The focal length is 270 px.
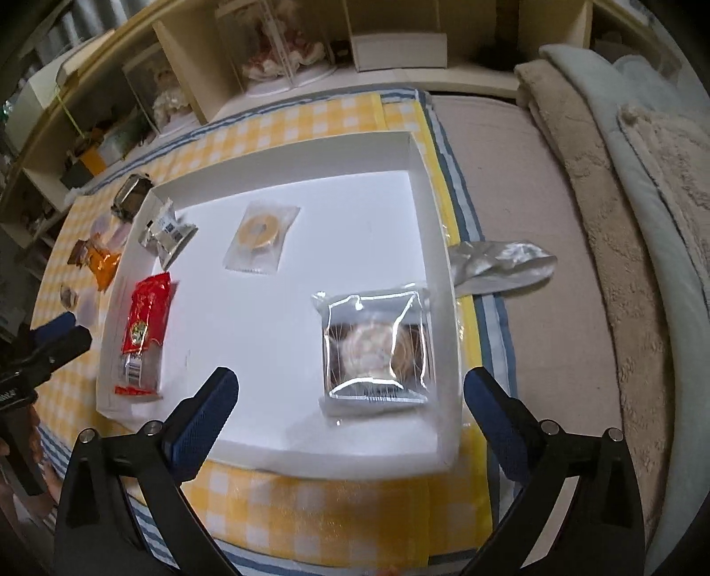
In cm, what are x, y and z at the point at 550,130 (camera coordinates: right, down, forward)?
(25.7, -20.4, 23.6)

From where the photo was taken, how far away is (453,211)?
23.3 cm

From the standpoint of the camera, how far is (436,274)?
0.17m

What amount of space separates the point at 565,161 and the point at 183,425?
39.4 cm

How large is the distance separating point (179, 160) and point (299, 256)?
29.4 cm

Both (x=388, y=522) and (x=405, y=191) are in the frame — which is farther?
(x=405, y=191)

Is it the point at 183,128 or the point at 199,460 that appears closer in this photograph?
the point at 199,460

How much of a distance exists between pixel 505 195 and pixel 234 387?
11.52 inches

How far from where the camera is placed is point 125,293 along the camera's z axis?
216 millimetres

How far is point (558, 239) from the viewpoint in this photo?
0.22 m

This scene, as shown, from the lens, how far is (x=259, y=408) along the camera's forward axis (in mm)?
182

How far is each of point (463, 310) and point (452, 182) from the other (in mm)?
138

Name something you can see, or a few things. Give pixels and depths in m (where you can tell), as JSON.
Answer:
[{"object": "silver square pack", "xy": [377, 350], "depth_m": 0.158}, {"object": "crumpled clear bag", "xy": [502, 266]}]

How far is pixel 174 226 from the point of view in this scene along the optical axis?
0.801ft

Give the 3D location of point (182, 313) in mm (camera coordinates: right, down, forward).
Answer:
(-159, 23, 225)

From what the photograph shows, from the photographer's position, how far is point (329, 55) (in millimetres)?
373

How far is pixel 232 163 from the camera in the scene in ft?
0.79

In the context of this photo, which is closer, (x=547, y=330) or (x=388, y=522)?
(x=388, y=522)
